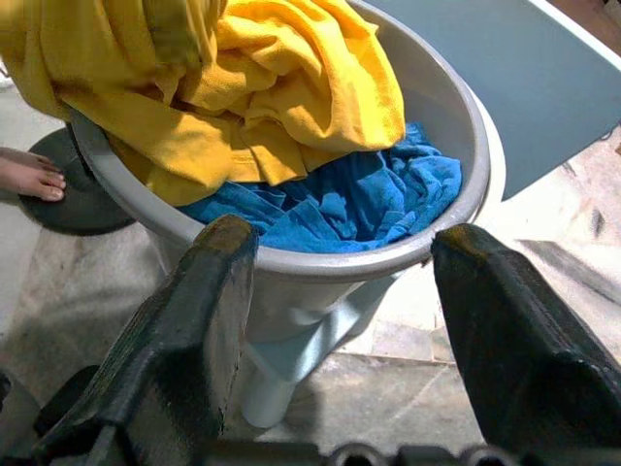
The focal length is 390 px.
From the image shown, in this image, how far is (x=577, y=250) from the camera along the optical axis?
3.599 feet

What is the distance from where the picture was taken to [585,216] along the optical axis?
3.844ft

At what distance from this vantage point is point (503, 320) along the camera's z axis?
0.069 metres

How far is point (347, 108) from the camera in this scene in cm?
28.2

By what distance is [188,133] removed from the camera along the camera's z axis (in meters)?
0.254

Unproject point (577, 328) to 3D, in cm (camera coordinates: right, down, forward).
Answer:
(4.2, 1.5, 6.2)

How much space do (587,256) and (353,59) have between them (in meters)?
1.093

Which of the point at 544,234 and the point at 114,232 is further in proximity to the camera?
the point at 544,234

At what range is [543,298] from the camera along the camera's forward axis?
0.218 feet

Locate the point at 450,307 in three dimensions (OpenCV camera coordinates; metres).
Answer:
(0.033, 0.018, 0.093)

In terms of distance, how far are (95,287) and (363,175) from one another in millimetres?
670

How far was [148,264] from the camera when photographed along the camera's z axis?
827mm

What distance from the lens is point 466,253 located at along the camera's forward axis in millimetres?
82

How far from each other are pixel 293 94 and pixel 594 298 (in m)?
1.096

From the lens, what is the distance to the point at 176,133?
9.90 inches

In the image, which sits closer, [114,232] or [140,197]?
[140,197]

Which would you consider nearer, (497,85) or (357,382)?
(497,85)

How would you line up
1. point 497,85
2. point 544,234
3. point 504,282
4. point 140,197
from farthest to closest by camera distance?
point 544,234
point 497,85
point 140,197
point 504,282

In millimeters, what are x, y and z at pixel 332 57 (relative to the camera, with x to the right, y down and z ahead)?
(15, -120, 271)

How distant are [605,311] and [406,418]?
63.9 centimetres

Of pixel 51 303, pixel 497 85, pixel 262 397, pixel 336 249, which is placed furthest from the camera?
pixel 51 303

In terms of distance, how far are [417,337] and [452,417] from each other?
0.556ft

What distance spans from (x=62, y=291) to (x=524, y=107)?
2.701 ft
